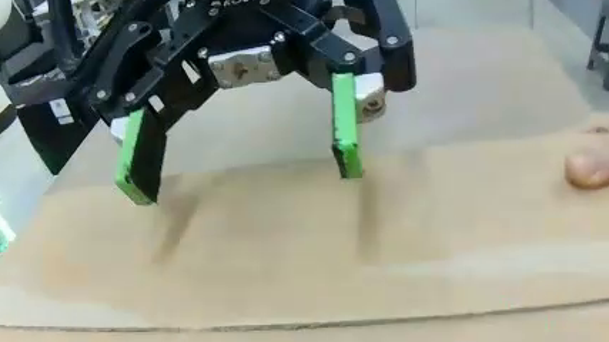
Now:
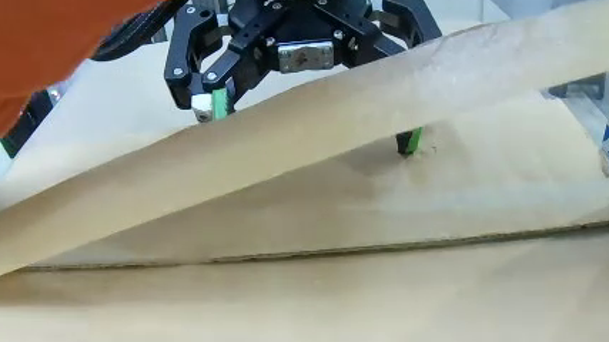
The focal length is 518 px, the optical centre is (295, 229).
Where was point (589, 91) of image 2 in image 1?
out of view
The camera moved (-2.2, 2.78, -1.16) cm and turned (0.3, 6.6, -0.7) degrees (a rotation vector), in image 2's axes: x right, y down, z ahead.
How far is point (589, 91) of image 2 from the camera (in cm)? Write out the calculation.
In image 1: out of view, so can't triangulate
Estimated depth ≈ 217.0 cm
